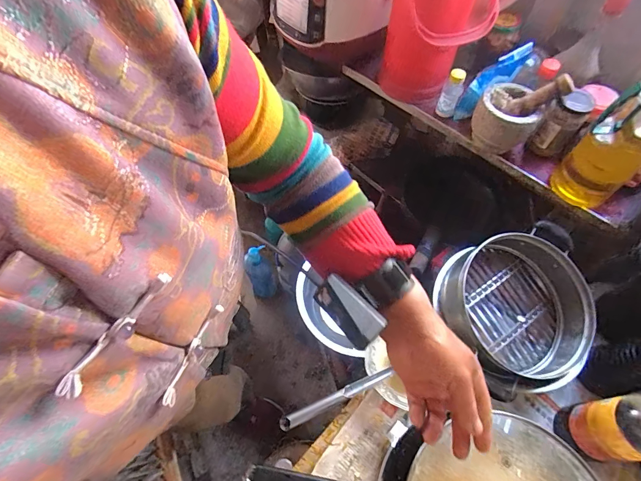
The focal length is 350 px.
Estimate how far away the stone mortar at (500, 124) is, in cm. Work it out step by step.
Endpoints: (502, 82), (502, 154)
Physical size ~ 14.5 cm
Size in the image = 154 - 82 = 72 px
Distance = focal length * physical size / size in the image = 350 * 14.5 / 72 = 70.5 cm
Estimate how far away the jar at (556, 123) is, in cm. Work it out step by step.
Endpoints: (582, 89), (537, 156)
Physical size ~ 15.4 cm
Size in the image = sqrt((582 - 537)**2 + (156 - 89)**2) = 81 px
Distance = focal length * physical size / size in the image = 350 * 15.4 / 81 = 66.5 cm
